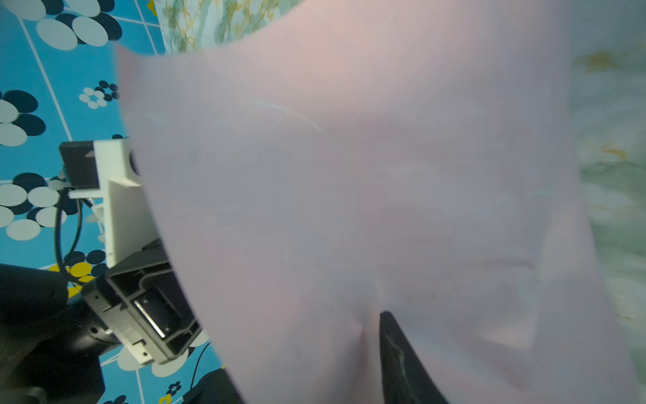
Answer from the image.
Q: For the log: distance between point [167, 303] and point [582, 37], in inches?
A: 10.5 inches
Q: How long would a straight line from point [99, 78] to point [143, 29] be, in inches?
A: 5.5 inches
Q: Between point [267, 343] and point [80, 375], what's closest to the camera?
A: Point [267, 343]
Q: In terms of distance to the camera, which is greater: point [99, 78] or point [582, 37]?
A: Point [99, 78]
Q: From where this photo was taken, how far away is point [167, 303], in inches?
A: 5.7 inches
